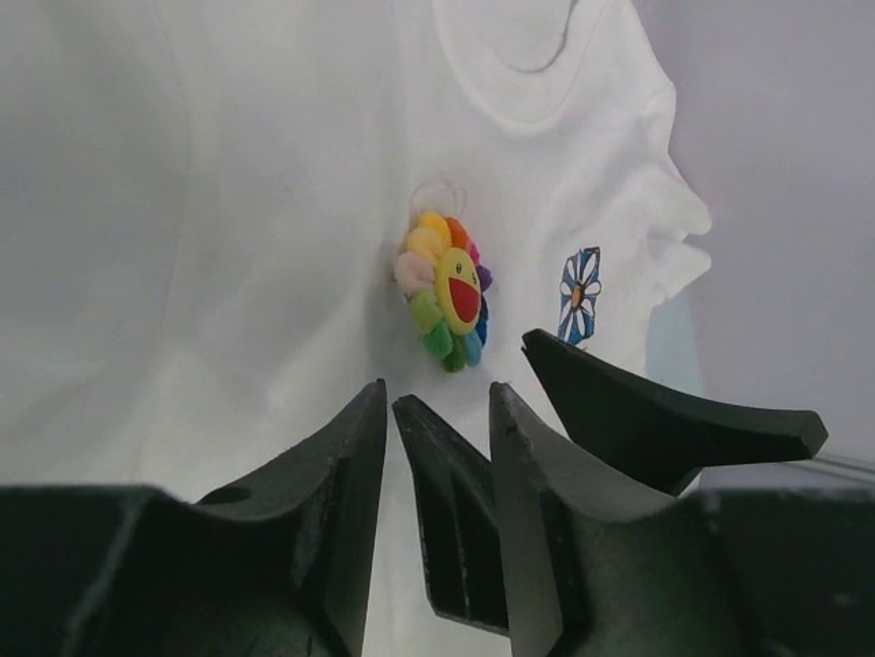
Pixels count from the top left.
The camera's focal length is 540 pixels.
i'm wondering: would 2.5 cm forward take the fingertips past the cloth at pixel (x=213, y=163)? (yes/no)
no
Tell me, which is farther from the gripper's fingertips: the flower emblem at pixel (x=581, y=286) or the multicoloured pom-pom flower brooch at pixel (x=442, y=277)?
flower emblem
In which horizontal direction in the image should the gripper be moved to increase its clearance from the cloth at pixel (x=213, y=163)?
right
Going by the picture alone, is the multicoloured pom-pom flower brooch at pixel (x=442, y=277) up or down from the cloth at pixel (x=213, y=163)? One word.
down
